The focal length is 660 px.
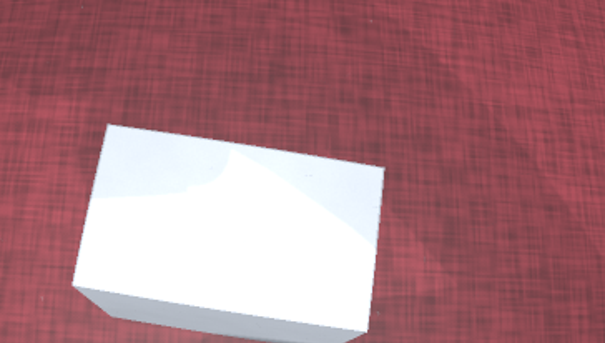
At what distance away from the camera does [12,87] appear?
12.57 inches

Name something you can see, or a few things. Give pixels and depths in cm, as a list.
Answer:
- box (231, 238): 22.0 cm

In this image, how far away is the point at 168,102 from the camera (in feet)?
1.07

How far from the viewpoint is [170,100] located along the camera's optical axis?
0.33 m

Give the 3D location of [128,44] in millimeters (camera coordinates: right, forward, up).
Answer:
(-90, 335, 68)

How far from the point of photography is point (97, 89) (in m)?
0.32

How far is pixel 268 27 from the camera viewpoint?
0.35 m

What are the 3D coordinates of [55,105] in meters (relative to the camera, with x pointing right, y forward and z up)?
(-0.124, 0.318, 0.035)

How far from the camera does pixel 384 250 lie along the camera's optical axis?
314mm

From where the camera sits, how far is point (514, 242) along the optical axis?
12.74 inches

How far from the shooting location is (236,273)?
0.22 meters
